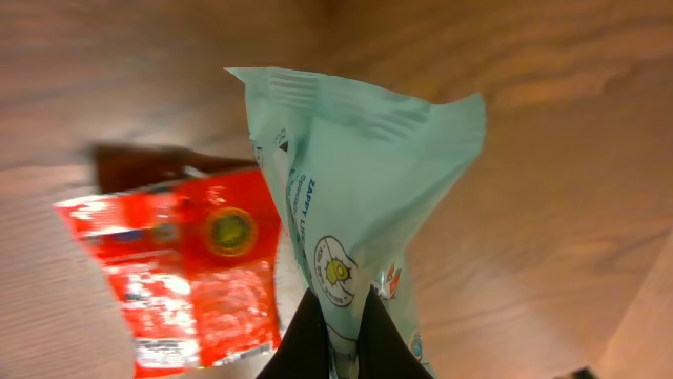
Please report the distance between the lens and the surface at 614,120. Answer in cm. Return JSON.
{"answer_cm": 27.5}
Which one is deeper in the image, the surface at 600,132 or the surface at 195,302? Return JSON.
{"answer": "surface at 600,132"}
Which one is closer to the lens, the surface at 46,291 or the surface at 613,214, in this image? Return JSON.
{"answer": "surface at 46,291"}
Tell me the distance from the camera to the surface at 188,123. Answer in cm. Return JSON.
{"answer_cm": 18.7}
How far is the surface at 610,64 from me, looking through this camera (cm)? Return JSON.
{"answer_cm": 24.6}
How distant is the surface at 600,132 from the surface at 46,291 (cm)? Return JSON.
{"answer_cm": 42.0}
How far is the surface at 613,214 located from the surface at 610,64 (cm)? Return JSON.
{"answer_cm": 16.7}
